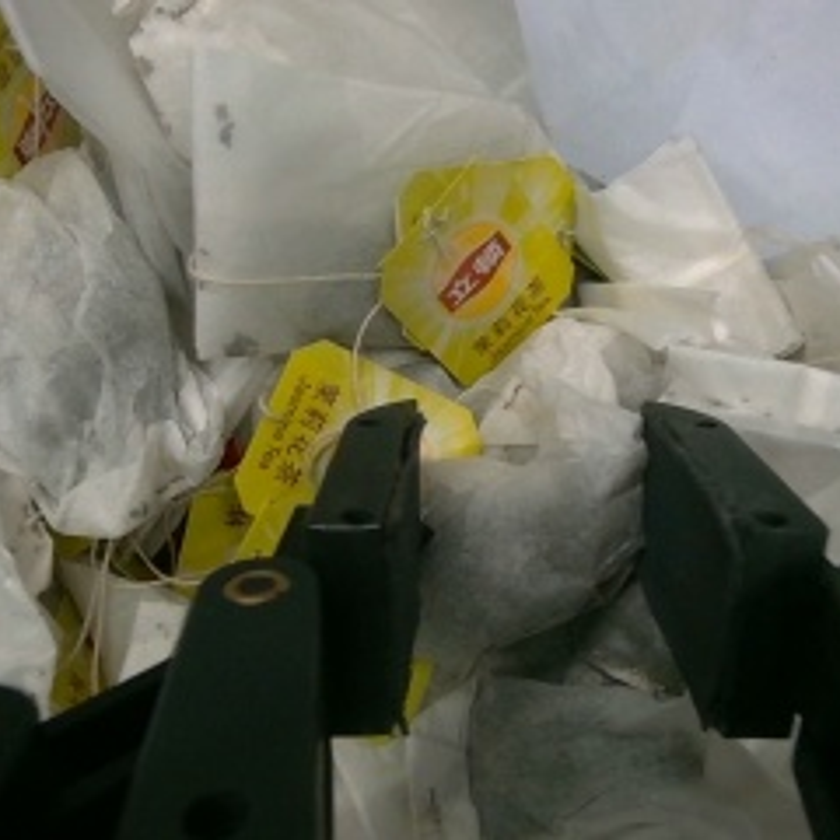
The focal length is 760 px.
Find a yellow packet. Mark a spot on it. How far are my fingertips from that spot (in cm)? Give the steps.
Where the fingertips would meet: at (520, 471), depth: about 11.4 cm
Yellow packet: at (477, 267), depth: about 11.9 cm
Ahead = object depth - fingertip depth = 11.9 - 11.4 = 0.5 cm
Right of the fingertips: about -0.6 cm
Down from the fingertips: about -3.1 cm
Distance = sqrt(ahead^2 + right^2 + down^2) = sqrt(0.5^2 + (-0.6)^2 + (-3.1)^2) = 3.2 cm
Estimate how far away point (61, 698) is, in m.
0.102
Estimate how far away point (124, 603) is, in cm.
10.7
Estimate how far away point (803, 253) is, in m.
0.107
